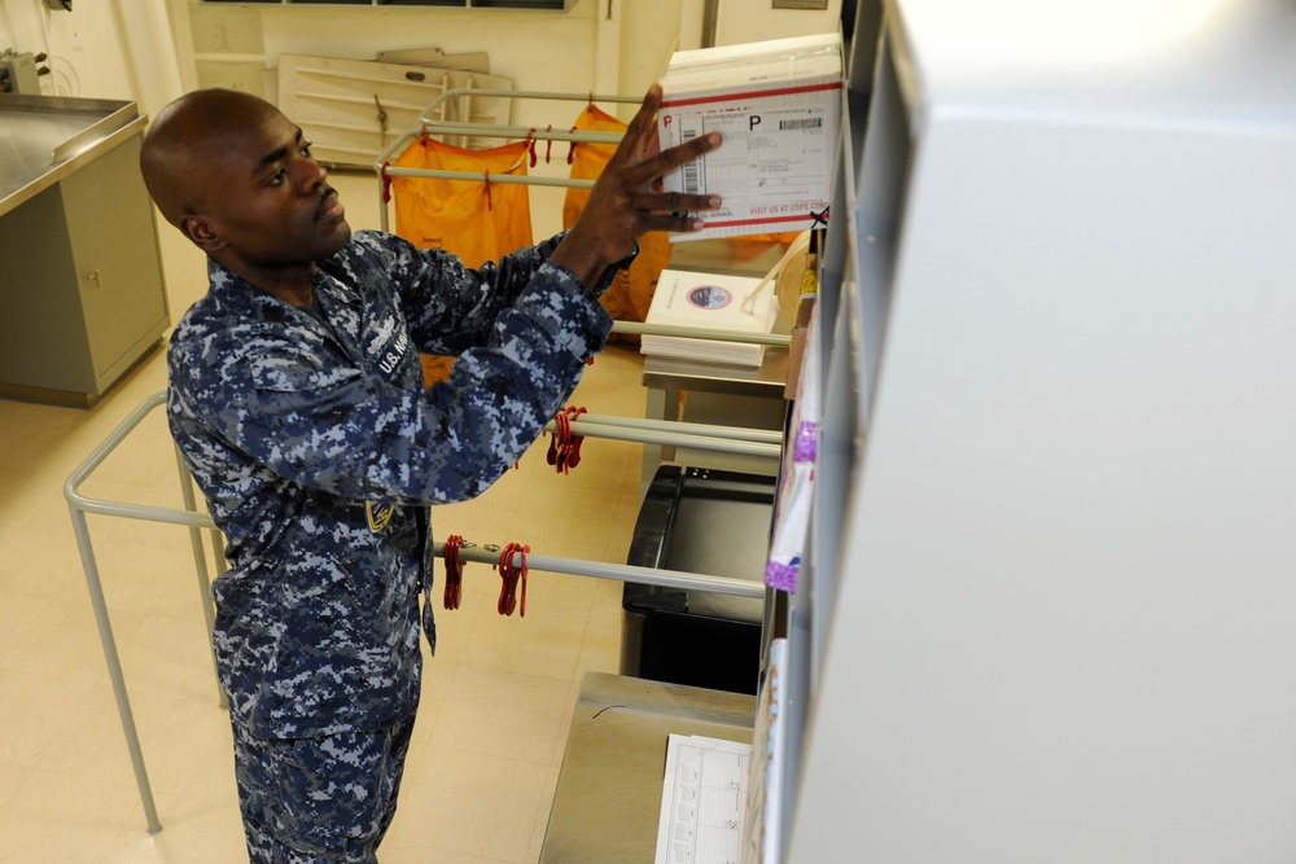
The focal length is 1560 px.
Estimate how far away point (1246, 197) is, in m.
1.557
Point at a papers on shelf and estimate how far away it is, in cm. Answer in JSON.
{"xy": [709, 316], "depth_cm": 387.6}
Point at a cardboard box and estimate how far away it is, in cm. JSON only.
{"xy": [756, 131], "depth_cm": 213.5}
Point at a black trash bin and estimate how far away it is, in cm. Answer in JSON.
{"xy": [699, 545], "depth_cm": 332.8}
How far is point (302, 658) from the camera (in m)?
2.552
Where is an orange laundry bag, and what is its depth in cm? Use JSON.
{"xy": [462, 209], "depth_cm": 453.4}
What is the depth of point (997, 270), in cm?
158.5
